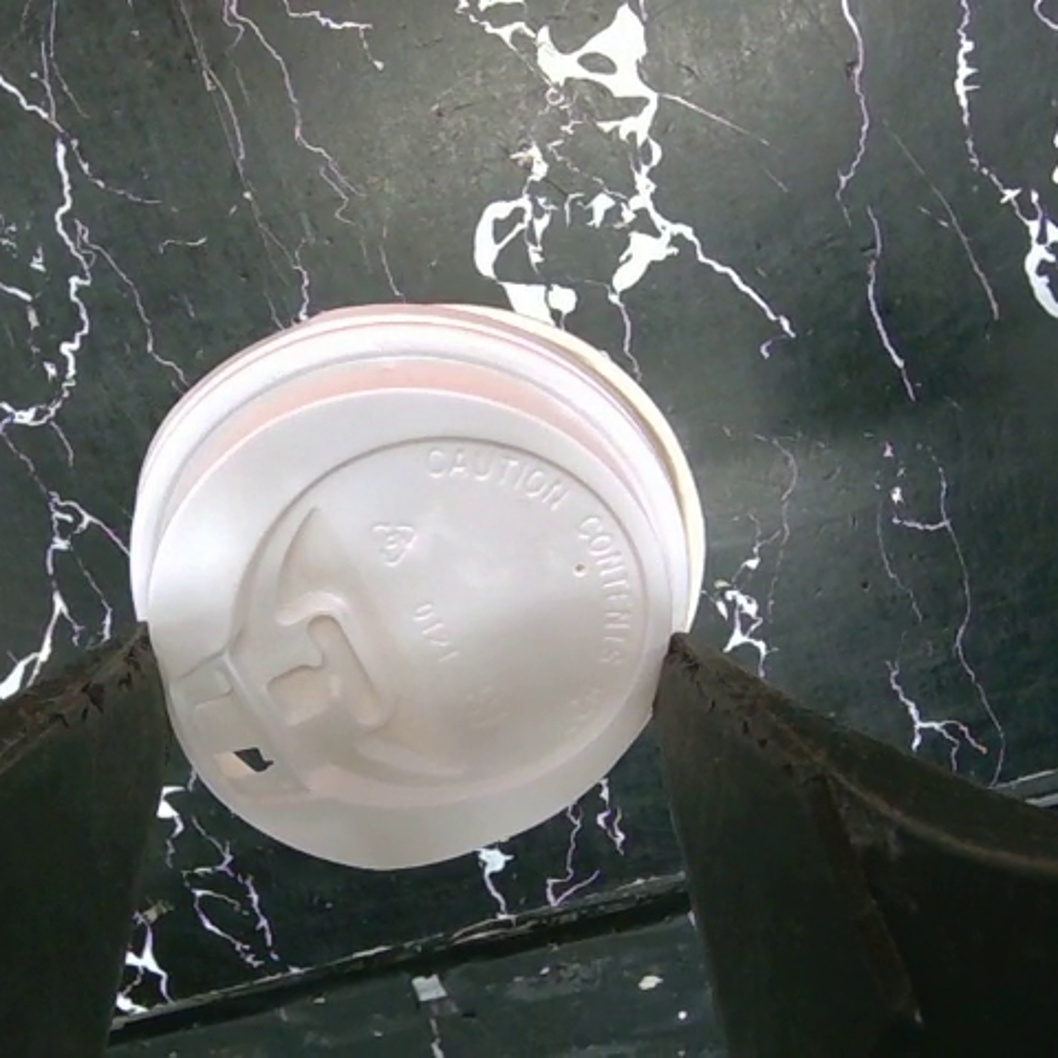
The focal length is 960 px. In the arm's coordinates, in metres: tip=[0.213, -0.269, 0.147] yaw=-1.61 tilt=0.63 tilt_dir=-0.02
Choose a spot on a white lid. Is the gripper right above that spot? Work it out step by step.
White lid: at (408, 607)
Where the gripper would land: (412, 651)
Error right in the picture ≈ 0.000 m
Error up in the picture ≈ 0.011 m
Picture right, in the arm's axes = (cos(yaw), sin(yaw)) = (cos(-1.61), sin(-1.61)) = (-0.039, -0.999)
Picture up, in the arm's axes = (-sin(yaw), cos(yaw)) = (0.999, -0.039)
Move = error right × picture right + error up × picture up = 0.000 × (-0.039, -0.999) + 0.011 × (0.999, -0.039) = (0.011, 0.000) m
Target = tip + move = (0.213, -0.269) + (0.011, 0.000) = (0.224, -0.269) m
Length of the move = √(0.011² + 0.000²) = 0.011 m
Lined up (within 0.02 m)? 0.011 < 0.02, so yes
